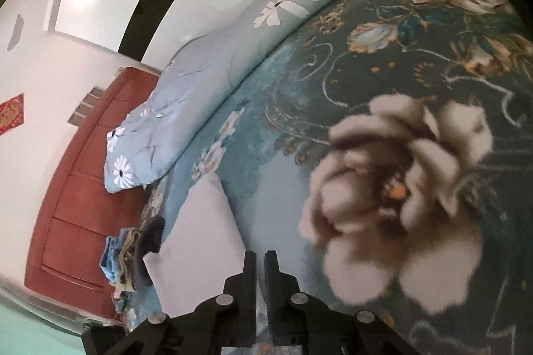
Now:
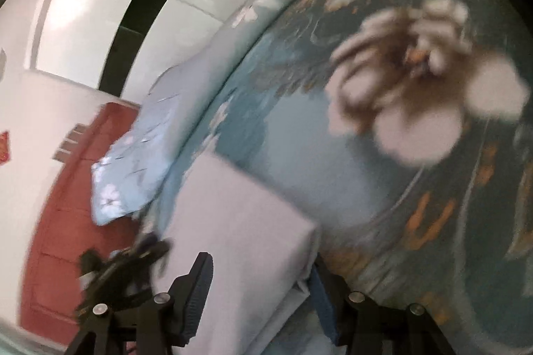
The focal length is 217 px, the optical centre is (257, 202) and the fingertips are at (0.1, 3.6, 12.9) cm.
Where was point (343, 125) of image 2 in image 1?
[310, 228]
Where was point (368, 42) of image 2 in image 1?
[367, 137]
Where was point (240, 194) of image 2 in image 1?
[225, 257]
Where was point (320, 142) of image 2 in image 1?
[291, 231]
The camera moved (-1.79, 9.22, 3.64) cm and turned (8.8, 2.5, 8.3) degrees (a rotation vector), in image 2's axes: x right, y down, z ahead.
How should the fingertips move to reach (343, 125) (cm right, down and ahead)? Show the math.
Same point in image 1: (310, 228)
Lens distortion: large, but it has little effect on this depth
With the camera's turn undone = (310, 228) rotated by (-8.8, -2.5, -8.3) degrees = (307, 255)
Parallax in y = 255 - 125 = 130 px
Pixels from centre = 255 - 202 = 53 px
Depth = (focal length × move down - pixels from centre × move ahead) / parallax = (217 × 9.22 - 53 × 3.64) / 130 = (2000.74 - 192.92) / 130 = 1807.82 / 130 = 13.9 cm
Right of the camera ≈ 6.2 cm
Down from the camera ≈ -5.5 cm
From the fingertips = (right, down, depth) - fingertips = (6.2, -5.5, 13.9) - (0.1, 3.6, 12.9) = (6.1, -9.1, 1.0) cm
Would the fingertips close on that exact spot? no
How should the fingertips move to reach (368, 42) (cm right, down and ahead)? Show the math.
Same point in image 1: (367, 137)
Lens distortion: too large to triangulate
Depth by eye ≈ 12.4 cm
Right of the camera ≈ 9.2 cm
Down from the camera ≈ -13.2 cm
From the fingertips = (right, down, depth) - fingertips = (9.2, -13.2, 12.4) - (0.1, 3.6, 12.9) = (9.1, -16.8, -0.5) cm
Would the fingertips close on that exact spot? no
